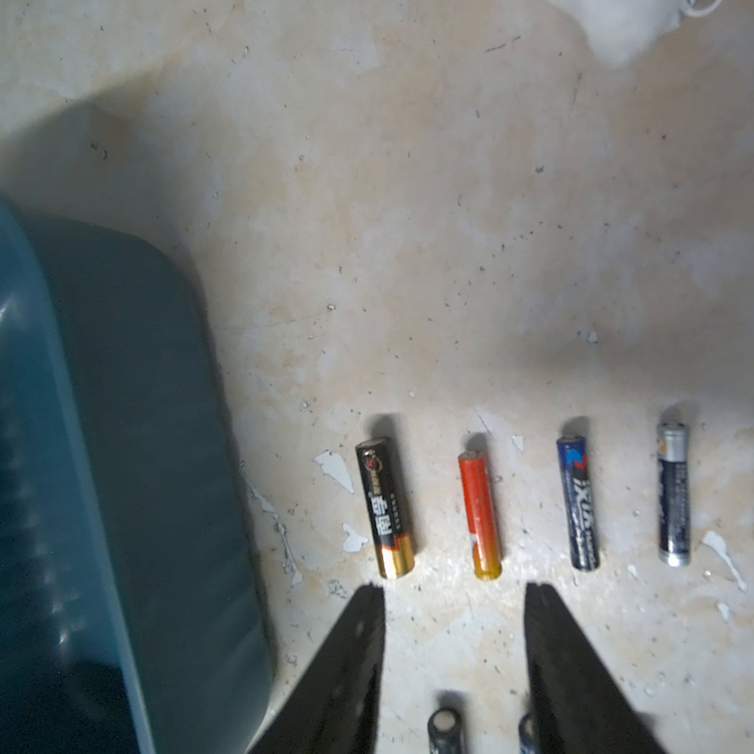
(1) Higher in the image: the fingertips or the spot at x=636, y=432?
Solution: the spot at x=636, y=432
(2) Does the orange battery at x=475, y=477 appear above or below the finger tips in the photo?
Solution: above
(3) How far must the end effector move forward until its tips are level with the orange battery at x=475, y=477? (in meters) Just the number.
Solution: 0.058
